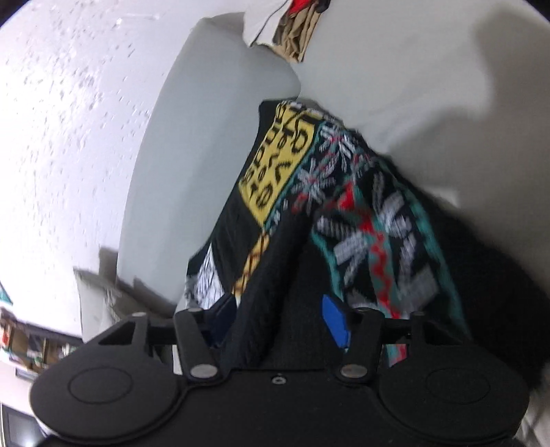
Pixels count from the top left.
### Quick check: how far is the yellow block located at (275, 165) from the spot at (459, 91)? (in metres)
I get 0.267 metres.

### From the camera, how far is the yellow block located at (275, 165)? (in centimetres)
Close to 34.5 centimetres.

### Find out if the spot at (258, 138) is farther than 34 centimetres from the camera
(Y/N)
Y

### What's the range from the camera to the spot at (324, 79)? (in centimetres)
26.5 centimetres, roughly.

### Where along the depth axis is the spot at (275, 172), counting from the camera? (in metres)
The camera is 0.339 metres from the spot at (275, 172).

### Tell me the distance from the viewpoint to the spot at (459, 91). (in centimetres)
It's roughly 10.0 centimetres from the lens.

